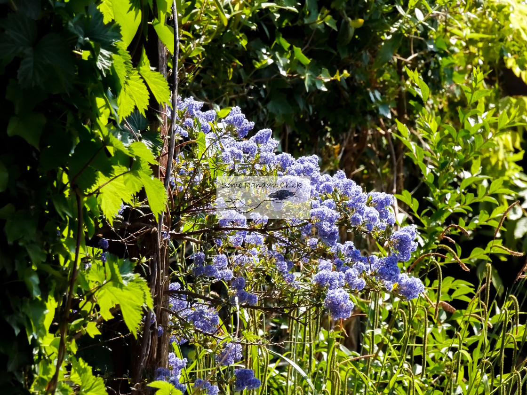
- Which of the two, the purple flower head near (404, 242) or the vine leaf near (154, 80), is further from the camera?
[A] the vine leaf
[B] the purple flower head
- [B] the purple flower head
- What's the grasp width for the green leaf near (121, 293)?
[A] 0.09 metres
[B] 0.06 metres
- [A] 0.09 metres
- narrower than 0.064 metres, the purple flower head near (404, 242)?
[A] No
[B] Yes
- [B] Yes
